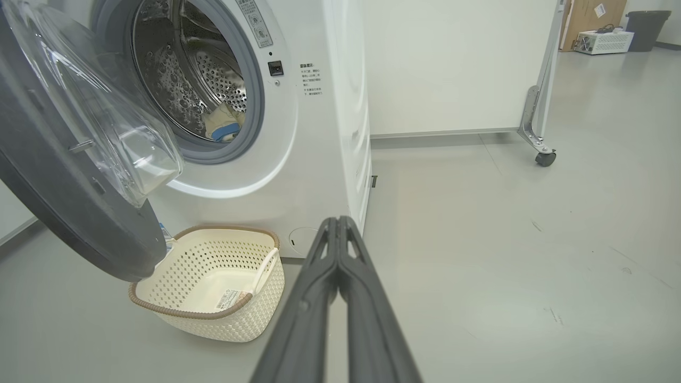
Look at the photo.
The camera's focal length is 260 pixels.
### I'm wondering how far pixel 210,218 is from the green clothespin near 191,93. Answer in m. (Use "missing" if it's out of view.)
missing

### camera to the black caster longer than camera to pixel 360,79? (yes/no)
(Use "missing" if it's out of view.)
yes

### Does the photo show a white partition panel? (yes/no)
yes

